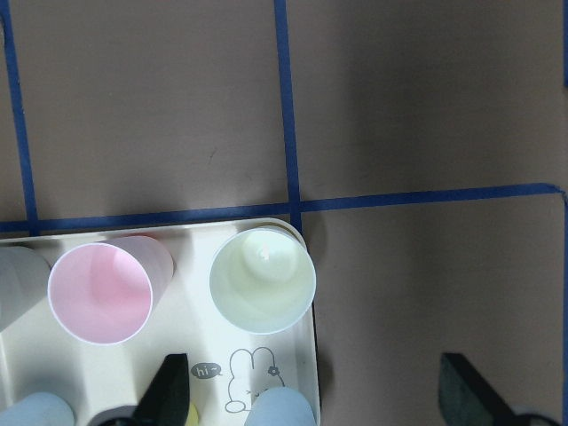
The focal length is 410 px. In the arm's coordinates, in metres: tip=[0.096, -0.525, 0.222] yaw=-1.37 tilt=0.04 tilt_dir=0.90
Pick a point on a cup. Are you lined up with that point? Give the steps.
Cup: at (107, 284)
Where the gripper would land: (309, 274)
Gap right in the picture ≈ -0.170 m
Gap up in the picture ≈ -0.014 m
Picture right, in the arm's axes = (cos(yaw), sin(yaw)) = (cos(-1.37), sin(-1.37)) = (0.199, -0.980)
Picture up, in the arm's axes = (-sin(yaw), cos(yaw)) = (0.980, 0.199)
Move = gap right × picture right + gap up × picture up = -0.170 × (0.199, -0.980) + (-0.014) × (0.980, 0.199) = (-0.048, 0.164) m
Target = tip + move = (0.096, -0.525) + (-0.048, 0.164) = (0.048, -0.361) m
Distance to move = √((-0.048)² + 0.164²) = 0.171 m
Lined up (within 0.02 m)? 0.171 ≥ 0.02, so no
